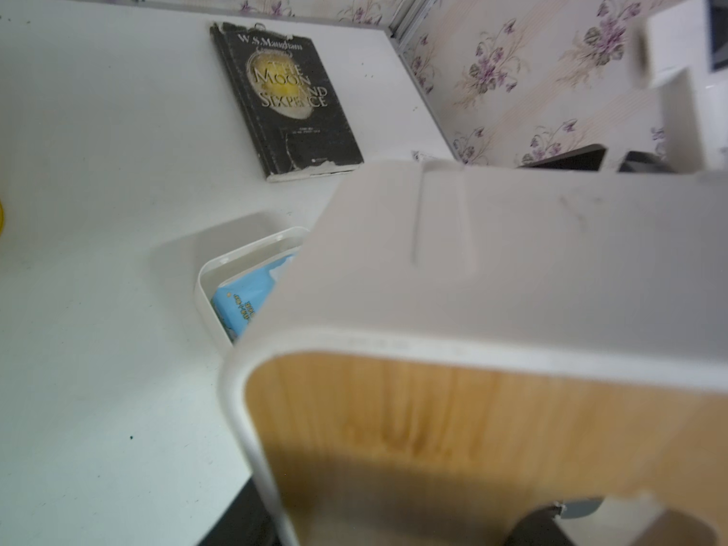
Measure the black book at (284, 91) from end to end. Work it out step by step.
Physical size ≈ 23.4 cm
Edges: (259, 24), (317, 175)
Size in pixels = √((317 − 259)² + (175 − 24)²) = 162 px
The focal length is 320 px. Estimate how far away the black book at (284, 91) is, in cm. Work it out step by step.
Distance from the camera = focal length × physical size / size in pixels = 320 × 23.4 / 162 = 46.2 cm
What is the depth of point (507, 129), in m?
0.68
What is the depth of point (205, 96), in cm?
40.8
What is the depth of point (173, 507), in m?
0.27
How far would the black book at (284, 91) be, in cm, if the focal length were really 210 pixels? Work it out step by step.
Distance from the camera = focal length × physical size / size in pixels = 210 × 23.4 / 162 = 30.3 cm
